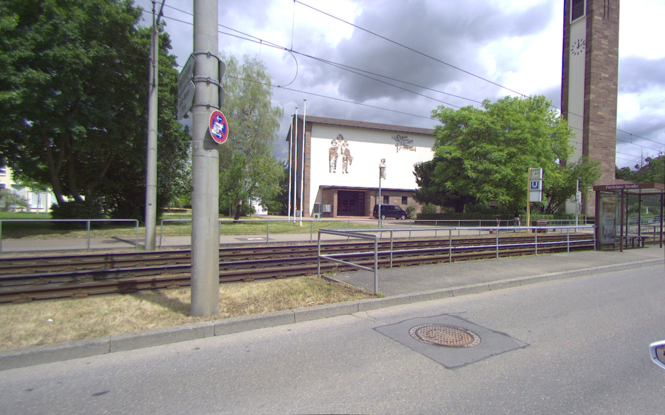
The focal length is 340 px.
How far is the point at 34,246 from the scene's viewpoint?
10.7 metres

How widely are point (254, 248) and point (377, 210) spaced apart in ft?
115

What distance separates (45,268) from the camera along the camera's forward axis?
8.12 meters

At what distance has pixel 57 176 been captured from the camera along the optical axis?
15.9m

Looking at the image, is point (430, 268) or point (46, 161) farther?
point (46, 161)

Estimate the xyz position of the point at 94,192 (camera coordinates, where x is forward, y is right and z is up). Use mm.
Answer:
(19090, -13502, 944)

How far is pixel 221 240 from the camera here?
43.8 feet

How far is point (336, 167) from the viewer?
54094 millimetres

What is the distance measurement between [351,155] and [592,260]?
46.8 metres

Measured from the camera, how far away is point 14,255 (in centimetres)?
890

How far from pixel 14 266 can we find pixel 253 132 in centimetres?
2398

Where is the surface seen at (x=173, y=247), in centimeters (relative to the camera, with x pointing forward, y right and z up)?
(1207, -571, -126)

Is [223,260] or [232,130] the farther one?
[232,130]

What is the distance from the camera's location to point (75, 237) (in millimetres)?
12847

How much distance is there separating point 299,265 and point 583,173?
121 feet

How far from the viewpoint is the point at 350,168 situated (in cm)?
5489

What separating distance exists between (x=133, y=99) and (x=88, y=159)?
1626 cm

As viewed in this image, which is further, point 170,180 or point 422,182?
point 422,182

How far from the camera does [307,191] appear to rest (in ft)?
173

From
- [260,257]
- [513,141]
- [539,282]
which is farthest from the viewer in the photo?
[513,141]

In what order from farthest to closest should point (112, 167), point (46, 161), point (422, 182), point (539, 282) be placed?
point (422, 182)
point (112, 167)
point (46, 161)
point (539, 282)

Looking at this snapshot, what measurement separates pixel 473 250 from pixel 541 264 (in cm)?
463

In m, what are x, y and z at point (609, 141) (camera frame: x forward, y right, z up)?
(46.58, 37.42, 9.05)
